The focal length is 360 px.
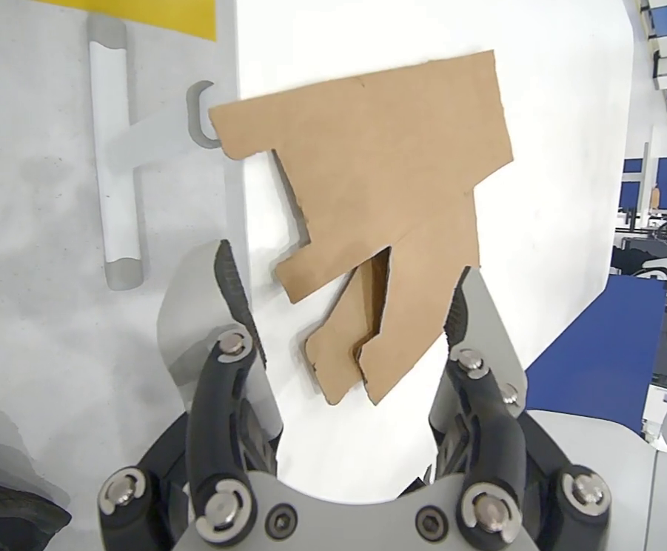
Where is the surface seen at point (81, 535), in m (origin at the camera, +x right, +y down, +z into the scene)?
(-0.533, 0.546, 0.728)

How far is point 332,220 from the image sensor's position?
0.527ft

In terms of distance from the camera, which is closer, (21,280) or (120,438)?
(21,280)

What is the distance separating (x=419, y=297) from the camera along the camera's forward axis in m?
0.216

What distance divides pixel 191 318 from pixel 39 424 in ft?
2.619

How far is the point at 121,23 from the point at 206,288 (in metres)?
0.777

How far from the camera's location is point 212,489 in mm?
64

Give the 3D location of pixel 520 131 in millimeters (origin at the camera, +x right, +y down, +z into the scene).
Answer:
(173, -134, 314)

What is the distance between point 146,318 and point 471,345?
0.792m

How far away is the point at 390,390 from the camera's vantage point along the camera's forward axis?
0.209 metres

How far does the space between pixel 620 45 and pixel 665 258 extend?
230.8 centimetres

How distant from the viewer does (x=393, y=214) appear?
0.188 meters

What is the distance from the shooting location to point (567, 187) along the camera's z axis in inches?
17.96

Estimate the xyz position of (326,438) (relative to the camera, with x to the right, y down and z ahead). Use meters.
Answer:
(-0.004, 0.085, 0.185)

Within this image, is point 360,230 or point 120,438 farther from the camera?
point 120,438

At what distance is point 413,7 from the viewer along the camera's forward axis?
0.610ft

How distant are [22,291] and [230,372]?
733mm

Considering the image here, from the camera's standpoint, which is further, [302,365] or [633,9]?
[633,9]

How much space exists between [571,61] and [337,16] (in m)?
0.414

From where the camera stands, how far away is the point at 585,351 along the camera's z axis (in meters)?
1.163

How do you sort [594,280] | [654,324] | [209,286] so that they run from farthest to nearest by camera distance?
[654,324], [594,280], [209,286]

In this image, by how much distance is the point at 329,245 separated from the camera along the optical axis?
16.1cm

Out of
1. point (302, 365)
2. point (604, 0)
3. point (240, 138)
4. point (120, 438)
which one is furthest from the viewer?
point (120, 438)
